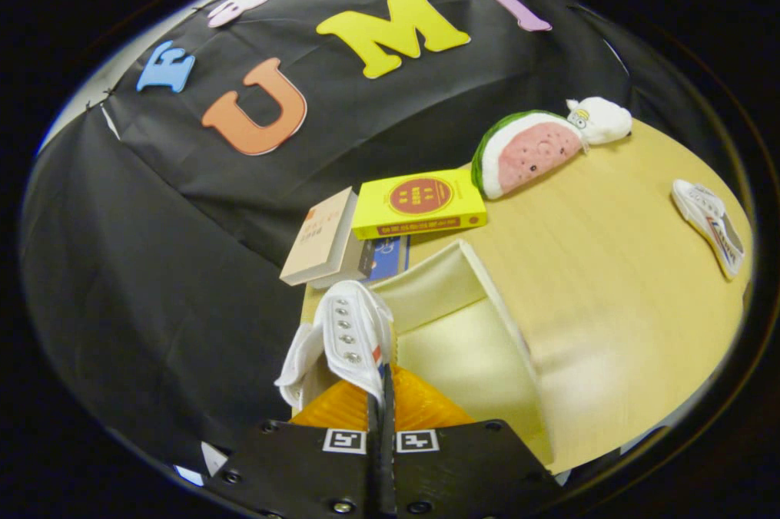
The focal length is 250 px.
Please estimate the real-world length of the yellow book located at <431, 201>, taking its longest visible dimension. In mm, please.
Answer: I'd say 264mm.
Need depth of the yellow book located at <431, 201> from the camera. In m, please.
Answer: Close to 0.485m.
